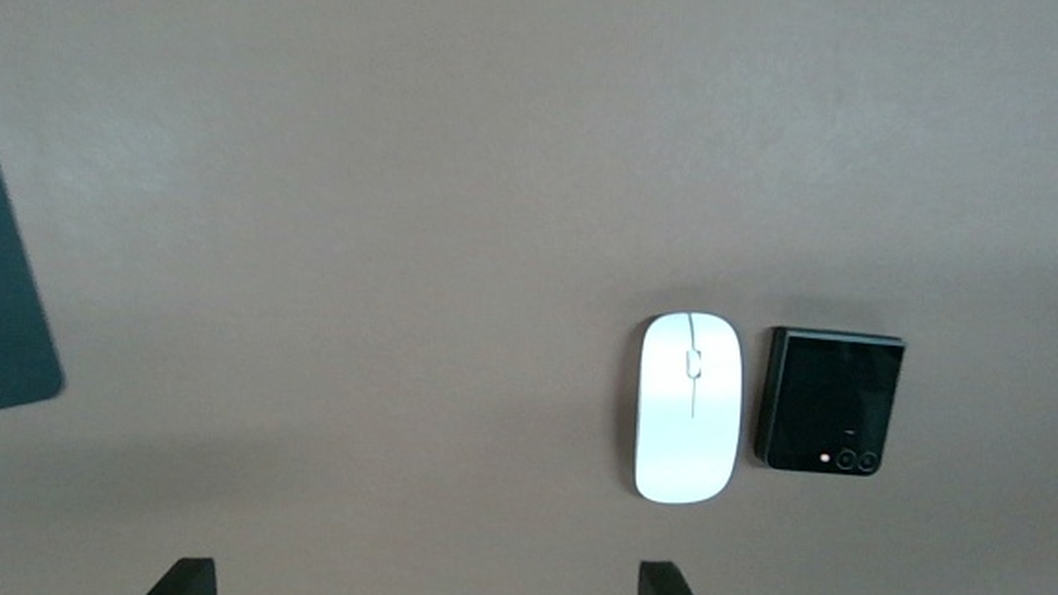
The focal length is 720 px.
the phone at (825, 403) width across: 0.079 meters
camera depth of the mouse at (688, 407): 0.401 meters
